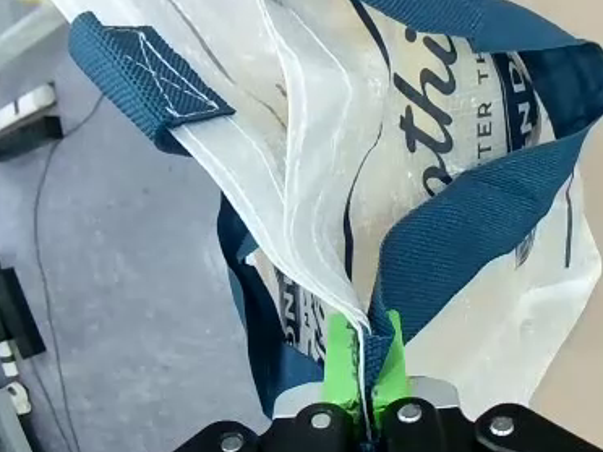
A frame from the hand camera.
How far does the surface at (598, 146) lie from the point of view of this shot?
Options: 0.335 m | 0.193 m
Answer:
0.335 m
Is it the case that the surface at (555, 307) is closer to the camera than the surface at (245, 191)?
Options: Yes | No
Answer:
No
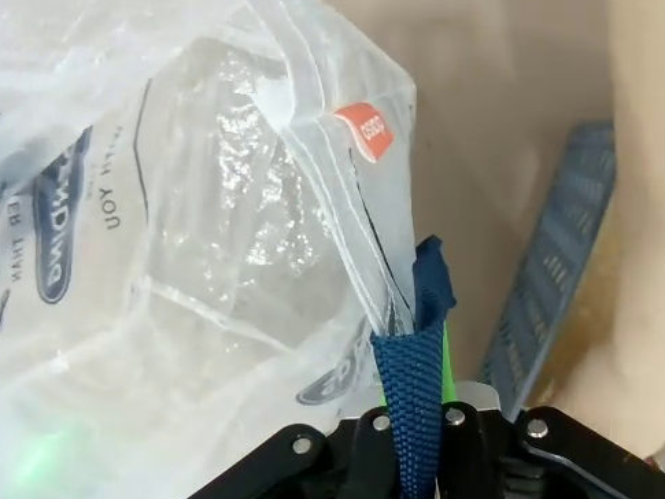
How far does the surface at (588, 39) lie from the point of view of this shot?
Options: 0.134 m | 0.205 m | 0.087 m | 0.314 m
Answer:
0.314 m
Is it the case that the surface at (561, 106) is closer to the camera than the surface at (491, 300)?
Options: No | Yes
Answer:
Yes
